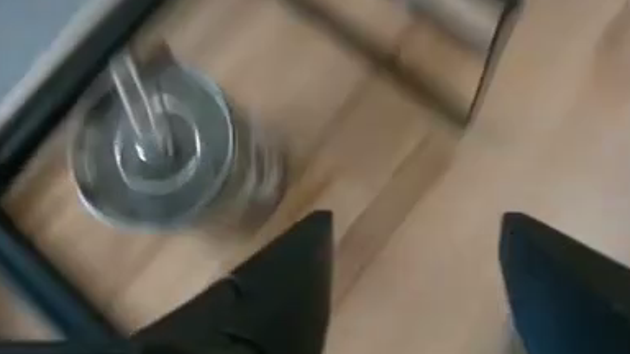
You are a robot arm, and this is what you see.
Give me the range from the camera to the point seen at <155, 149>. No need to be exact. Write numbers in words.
Twenty-four centimetres.
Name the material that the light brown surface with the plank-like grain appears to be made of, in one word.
Wood
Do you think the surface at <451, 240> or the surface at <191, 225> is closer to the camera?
The surface at <191, 225>.
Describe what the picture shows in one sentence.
A blurry view past two dark gripper fingers shows a round, silvery metal object with a handle-like bar on top, beside dark-edged frames on a light wooden surface.
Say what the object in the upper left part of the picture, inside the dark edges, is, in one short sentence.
It is a round, silvery metal object that looks like a lidded container with a bar on top.
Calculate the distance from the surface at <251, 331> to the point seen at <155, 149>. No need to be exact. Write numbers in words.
Nineteen centimetres.
